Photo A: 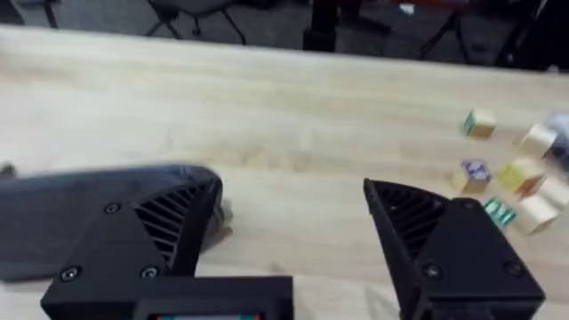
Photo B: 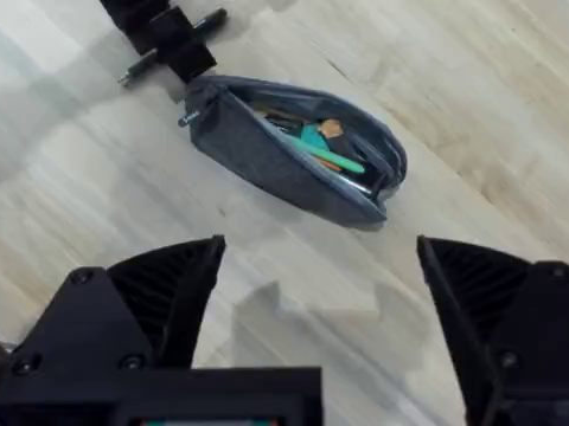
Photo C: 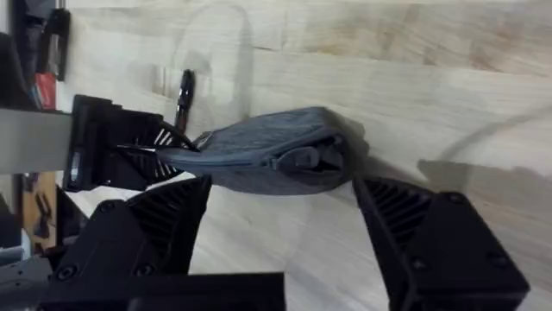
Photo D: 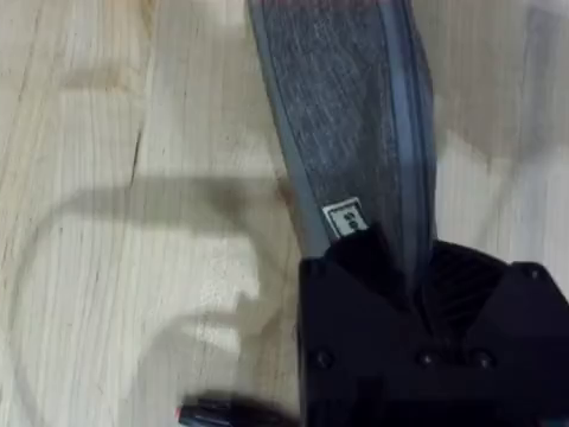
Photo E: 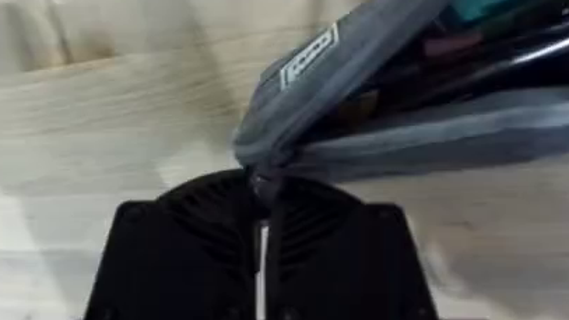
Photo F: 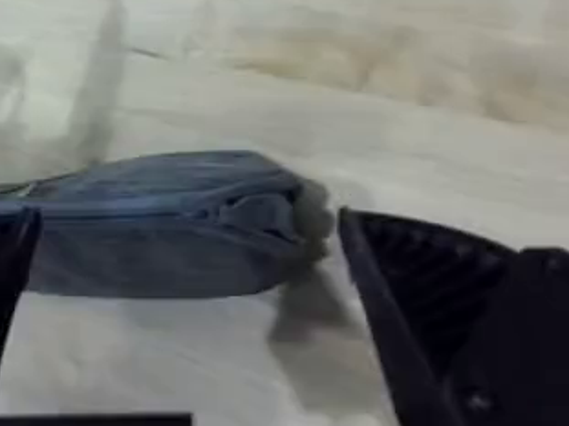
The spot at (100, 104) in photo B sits 19in from the camera.
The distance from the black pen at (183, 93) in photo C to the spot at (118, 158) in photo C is 6in.
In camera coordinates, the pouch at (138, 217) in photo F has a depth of 13in.
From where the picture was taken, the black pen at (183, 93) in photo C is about 18in away.
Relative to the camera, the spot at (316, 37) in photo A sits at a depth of 60in.
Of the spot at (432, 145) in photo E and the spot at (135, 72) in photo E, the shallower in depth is the spot at (432, 145) in photo E.
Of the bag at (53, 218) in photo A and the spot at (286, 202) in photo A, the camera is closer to the bag at (53, 218) in photo A.
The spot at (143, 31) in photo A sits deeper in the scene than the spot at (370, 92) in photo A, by 76in.
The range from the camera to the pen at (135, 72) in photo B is 19in.
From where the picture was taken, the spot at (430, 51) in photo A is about 99in away.
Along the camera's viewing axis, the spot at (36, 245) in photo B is 18in out.
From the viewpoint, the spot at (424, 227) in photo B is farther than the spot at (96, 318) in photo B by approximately 14in.
